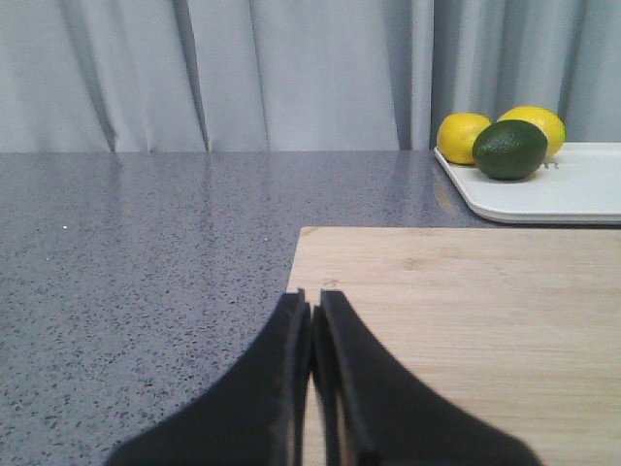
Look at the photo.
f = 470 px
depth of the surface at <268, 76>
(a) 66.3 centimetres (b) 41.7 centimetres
a
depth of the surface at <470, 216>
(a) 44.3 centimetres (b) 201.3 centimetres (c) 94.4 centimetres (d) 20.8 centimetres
a
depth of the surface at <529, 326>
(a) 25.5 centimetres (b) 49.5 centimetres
a
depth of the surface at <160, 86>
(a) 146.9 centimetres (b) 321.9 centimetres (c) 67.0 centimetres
c
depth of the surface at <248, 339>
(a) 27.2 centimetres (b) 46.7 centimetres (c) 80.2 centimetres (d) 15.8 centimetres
a
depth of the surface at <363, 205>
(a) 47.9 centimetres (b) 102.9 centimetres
a
